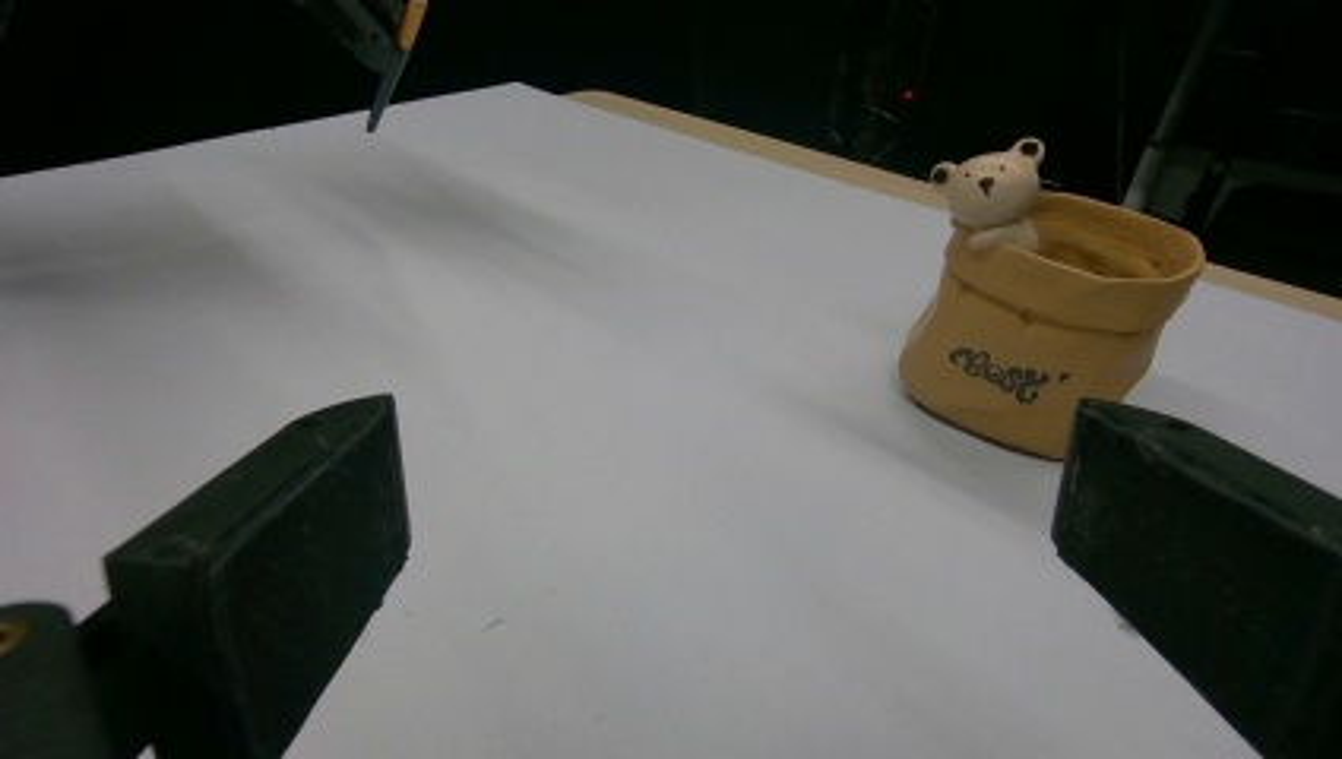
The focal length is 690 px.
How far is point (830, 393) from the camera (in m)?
0.28
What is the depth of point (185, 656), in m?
0.06
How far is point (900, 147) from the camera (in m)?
1.94
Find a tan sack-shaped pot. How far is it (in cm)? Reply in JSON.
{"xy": [1036, 330], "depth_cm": 22.8}
